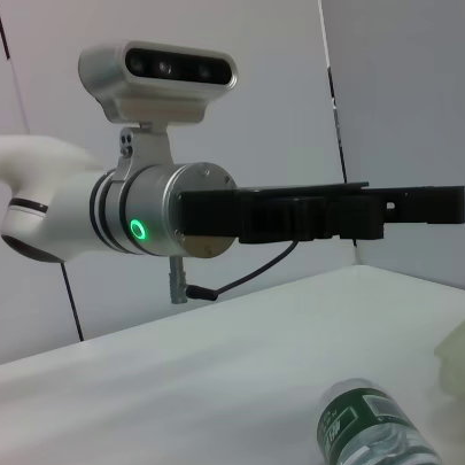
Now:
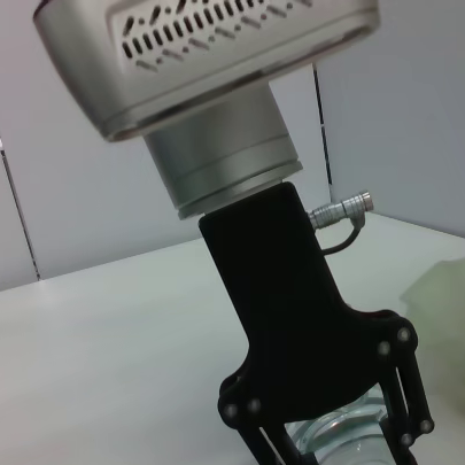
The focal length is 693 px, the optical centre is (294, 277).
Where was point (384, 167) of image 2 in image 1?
[407, 228]
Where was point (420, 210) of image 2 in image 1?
[443, 269]
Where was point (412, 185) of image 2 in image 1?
[435, 245]
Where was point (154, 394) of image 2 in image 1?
[203, 445]
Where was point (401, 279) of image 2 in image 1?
[429, 335]
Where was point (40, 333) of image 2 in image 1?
[89, 390]
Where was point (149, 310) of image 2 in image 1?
[190, 367]
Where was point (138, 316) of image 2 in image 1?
[180, 372]
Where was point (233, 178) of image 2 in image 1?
moved
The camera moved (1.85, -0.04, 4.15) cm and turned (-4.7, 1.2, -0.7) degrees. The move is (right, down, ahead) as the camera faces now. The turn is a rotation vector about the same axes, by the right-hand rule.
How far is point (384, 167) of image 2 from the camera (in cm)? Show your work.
In image 1: (407, 228)
Lens distortion: small
Without the rotation = (407, 228) rotated by (4.7, -1.2, 0.7) degrees = (394, 172)
Parallax in x = 394 - 384 = 10 px
Pixels from centre = 394 - 294 = 100 px
Depth = (focal length * move right - pixels from centre * move ahead) / parallax = (693 * 1.85 - 100 * 4.15) / 10 = (1282.05 - 415) / 10 = 867.05 / 10 = 86.7 cm
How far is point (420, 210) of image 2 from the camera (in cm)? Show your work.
In image 1: (443, 269)
Lens distortion: small
Without the rotation = (443, 269) rotated by (4.7, -1.2, 0.7) degrees = (429, 214)
Parallax in x = 429 - 420 = 9 px, too small to triangulate
Estimated depth ~ 81.0 cm
